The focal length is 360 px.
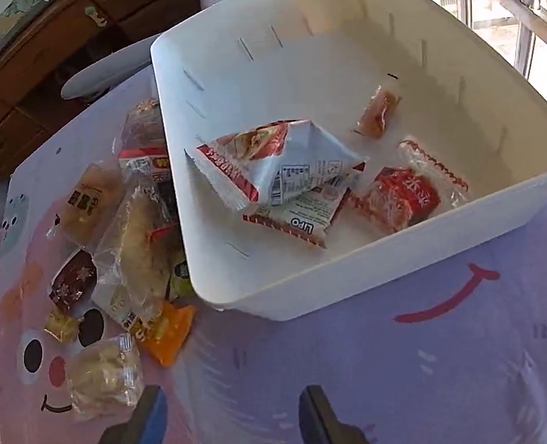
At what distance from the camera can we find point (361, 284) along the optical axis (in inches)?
8.66

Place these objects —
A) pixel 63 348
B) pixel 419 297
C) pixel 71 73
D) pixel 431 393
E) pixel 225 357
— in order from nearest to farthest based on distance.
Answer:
pixel 431 393 → pixel 419 297 → pixel 225 357 → pixel 63 348 → pixel 71 73

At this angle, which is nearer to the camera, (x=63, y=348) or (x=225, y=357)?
(x=225, y=357)

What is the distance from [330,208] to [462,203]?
100 mm

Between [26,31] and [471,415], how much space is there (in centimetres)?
138.2

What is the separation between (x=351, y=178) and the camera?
0.904 feet

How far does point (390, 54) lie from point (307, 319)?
281 mm

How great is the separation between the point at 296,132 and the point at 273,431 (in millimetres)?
208

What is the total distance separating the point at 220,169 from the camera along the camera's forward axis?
248 millimetres

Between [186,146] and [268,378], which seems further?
[186,146]

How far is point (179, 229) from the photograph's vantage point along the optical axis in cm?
30.2

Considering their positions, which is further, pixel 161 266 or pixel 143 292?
pixel 161 266

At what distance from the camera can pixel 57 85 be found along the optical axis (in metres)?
1.300

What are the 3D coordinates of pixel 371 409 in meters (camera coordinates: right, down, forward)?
(0.068, 0.120, 0.207)

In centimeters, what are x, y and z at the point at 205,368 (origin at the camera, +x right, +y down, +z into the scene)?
(-5.2, 11.3, 25.8)

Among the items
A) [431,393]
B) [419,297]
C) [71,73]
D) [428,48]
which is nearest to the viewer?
[431,393]

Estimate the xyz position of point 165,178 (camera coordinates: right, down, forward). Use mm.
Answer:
(-87, -38, 286)

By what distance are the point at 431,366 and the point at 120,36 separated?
121.5 centimetres

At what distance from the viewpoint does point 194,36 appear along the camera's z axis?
35.1 cm

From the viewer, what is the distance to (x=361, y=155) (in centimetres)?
29.4

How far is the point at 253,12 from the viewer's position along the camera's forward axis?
1.141 ft

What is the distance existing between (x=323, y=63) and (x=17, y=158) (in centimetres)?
137.1

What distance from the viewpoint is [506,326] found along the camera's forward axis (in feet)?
0.654
